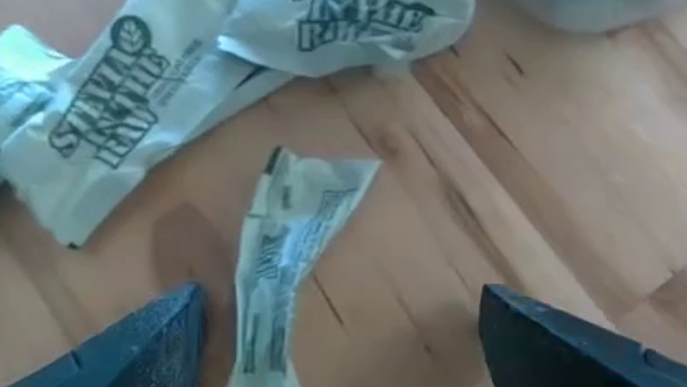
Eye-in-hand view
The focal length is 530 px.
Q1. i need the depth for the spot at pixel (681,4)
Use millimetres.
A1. 135 mm

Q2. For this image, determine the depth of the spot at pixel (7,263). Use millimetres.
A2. 108 mm

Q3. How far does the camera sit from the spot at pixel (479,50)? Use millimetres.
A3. 129 mm

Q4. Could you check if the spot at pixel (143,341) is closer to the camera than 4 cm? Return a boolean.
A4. false

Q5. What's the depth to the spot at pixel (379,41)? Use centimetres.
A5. 11.6 cm

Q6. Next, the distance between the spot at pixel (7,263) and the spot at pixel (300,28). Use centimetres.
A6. 8.1 cm

